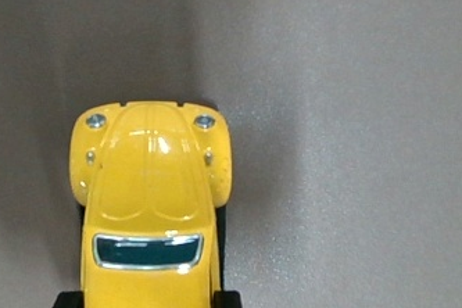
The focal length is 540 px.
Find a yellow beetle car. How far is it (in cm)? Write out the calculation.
Location: (149, 168)
Edge pixels: (81, 267), (221, 267)
Apparent span = 221 − 81 = 140 px
True span ≈ 3.8 cm
Distance from the camera = focal length × true span ÷ apparent span = 540 × 3.8 ÷ 140 = 14.7 cm
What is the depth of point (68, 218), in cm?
17.0
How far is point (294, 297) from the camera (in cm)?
17.5
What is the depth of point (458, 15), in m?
0.163
